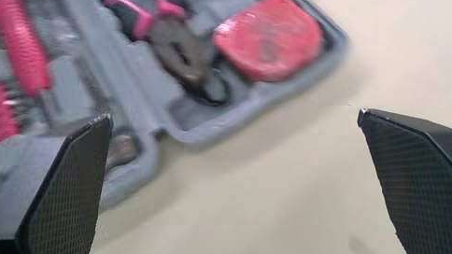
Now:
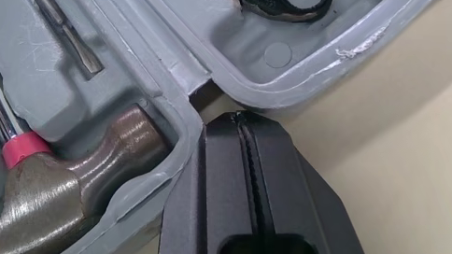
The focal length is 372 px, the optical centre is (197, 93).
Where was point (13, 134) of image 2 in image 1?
hidden
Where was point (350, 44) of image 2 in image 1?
[226, 120]
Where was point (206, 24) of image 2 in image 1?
[167, 100]
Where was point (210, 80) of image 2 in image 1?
[163, 126]
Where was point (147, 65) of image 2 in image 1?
[135, 115]
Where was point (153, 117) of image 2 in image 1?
[134, 140]
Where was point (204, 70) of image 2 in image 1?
[161, 121]
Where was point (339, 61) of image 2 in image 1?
[219, 125]
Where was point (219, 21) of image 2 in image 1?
[173, 99]
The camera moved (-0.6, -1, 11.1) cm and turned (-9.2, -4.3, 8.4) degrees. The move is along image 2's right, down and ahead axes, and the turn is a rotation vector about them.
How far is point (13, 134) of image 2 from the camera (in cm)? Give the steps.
Same point in image 1: hidden, so can't triangulate
Depth by eye ≈ 10.8 cm
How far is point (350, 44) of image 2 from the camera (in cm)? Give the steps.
Same point in image 1: (226, 120)
Lens distortion: small
Without the rotation = (226, 120) rotated by (9.2, 4.3, -8.4) degrees = (254, 54)
Shift in x = 254 - 350 = -96 px
Pixels from centre = 254 - 197 = 57 px
Depth = (focal length * move right - pixels from centre * move ahead) / shift = (372 * (-0.6) - 57 * 11.1) / (-96) = (-223.2 - 632.7) / (-96) = -855.9 / (-96) = 8.9 cm
